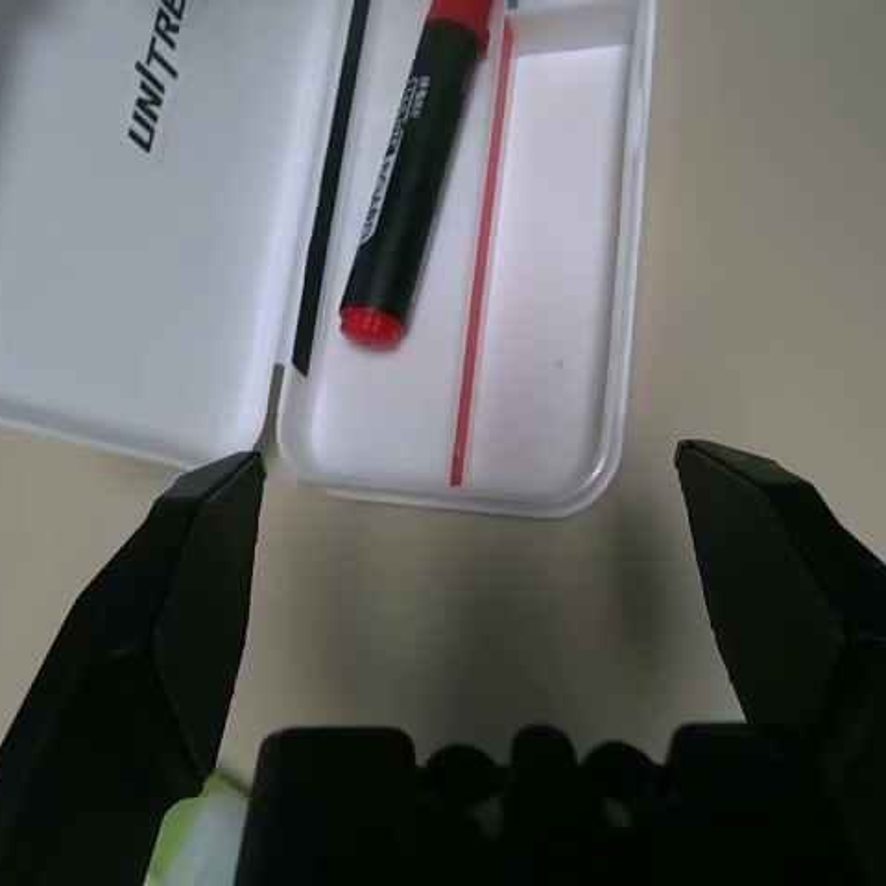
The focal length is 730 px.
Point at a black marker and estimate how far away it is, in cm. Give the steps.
Location: (381, 290)
Edge pixels: (384, 160), (444, 177)
Size in pixels = √((444 - 384)² + (177 - 160)²) = 62 px
Actual size ≈ 1.6 cm
Distance from the camera = focal length × actual size / size in pixels = 730 × 1.6 / 62 = 18.8 cm
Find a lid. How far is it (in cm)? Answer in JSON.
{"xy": [89, 277], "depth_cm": 15.6}
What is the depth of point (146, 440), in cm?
16.6
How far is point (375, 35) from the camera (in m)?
0.22
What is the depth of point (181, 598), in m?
0.09
